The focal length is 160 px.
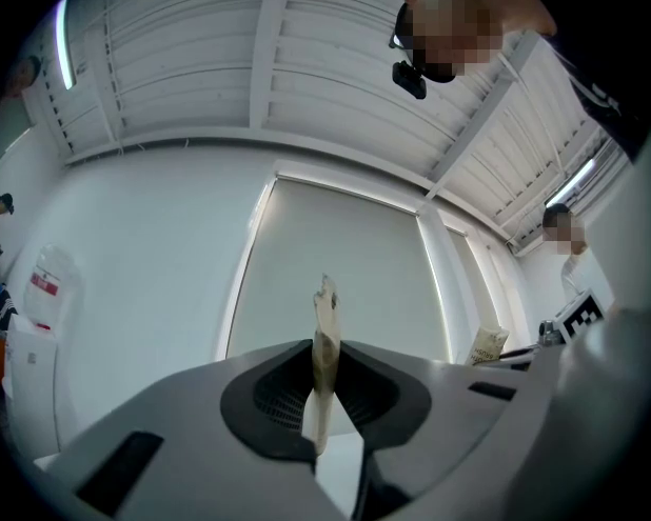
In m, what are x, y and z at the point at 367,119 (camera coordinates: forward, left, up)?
(1.117, -0.371, 1.252)

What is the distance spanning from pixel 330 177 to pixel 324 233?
1.896 ft

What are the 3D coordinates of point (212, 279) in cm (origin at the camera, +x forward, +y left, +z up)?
(64.9, 53.1, -8.8)

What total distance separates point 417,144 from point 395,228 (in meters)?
0.916

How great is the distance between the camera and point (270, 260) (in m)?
0.927

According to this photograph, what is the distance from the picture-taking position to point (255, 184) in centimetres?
99.5

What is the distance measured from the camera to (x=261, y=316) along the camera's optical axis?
766 mm

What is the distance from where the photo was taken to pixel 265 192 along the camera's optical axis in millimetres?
1069

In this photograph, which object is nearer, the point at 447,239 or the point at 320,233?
the point at 320,233

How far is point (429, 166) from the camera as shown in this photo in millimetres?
1445

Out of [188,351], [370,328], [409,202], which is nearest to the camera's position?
[188,351]

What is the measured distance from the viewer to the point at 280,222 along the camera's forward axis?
3.538 feet

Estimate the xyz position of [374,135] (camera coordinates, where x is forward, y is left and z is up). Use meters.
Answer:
(1.234, -0.460, 1.174)

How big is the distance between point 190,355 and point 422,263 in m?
1.697

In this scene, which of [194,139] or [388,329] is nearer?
[388,329]

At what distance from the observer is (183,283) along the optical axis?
59.6cm

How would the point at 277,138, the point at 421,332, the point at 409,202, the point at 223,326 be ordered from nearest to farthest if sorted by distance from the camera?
the point at 223,326 < the point at 421,332 < the point at 277,138 < the point at 409,202

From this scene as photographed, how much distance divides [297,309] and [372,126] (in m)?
1.632

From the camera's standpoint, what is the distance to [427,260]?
1.344 meters

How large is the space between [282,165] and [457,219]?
6.864 ft

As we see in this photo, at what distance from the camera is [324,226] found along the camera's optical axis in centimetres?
116.6

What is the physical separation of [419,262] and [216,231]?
1542 mm
